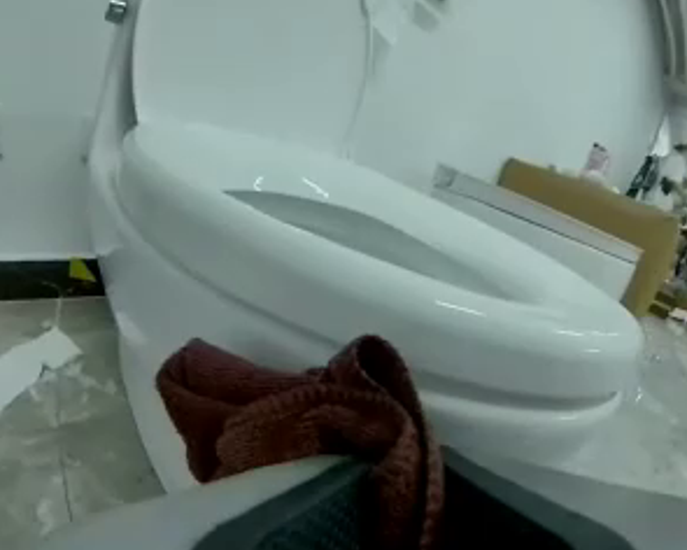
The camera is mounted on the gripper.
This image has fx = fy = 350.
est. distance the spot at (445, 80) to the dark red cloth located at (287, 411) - 52 in.
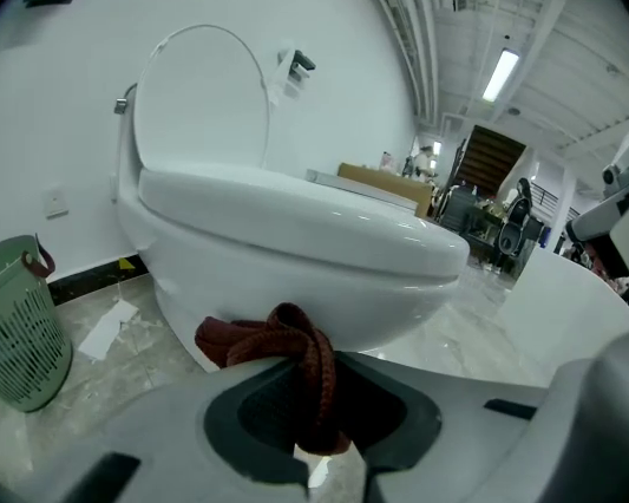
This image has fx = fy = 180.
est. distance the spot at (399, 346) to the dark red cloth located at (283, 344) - 25 in.
